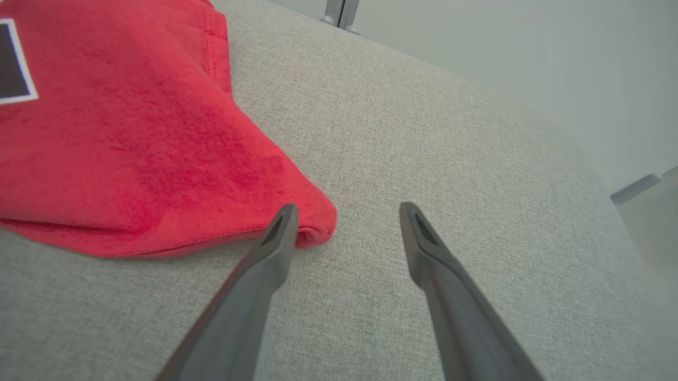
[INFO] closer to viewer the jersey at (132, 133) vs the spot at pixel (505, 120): the jersey at (132, 133)
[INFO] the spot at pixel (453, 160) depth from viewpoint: 238 millimeters
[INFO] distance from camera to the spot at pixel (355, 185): 190 millimeters
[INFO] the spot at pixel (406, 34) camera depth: 640 millimeters
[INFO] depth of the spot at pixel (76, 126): 127 millimeters
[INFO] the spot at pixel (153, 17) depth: 136 millimeters
